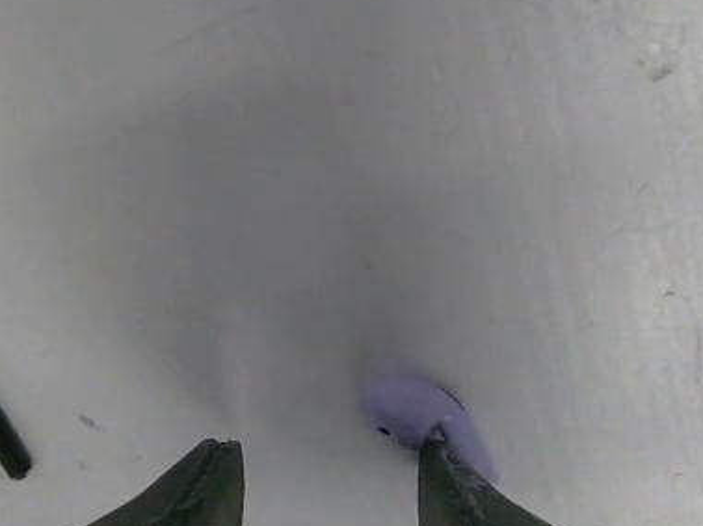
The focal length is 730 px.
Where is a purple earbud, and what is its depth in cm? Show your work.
Location: (410, 409)
Edges: (365, 388), (488, 450)
Span in the image = sqrt((488 - 365)^2 + (450 - 388)^2) = 138 px
True span: about 2.8 cm
Distance from the camera = focal length * true span / span in the image = 730 * 2.8 / 138 = 14.8 cm
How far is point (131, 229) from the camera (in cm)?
14.3
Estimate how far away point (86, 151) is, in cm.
13.8
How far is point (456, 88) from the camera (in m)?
0.117
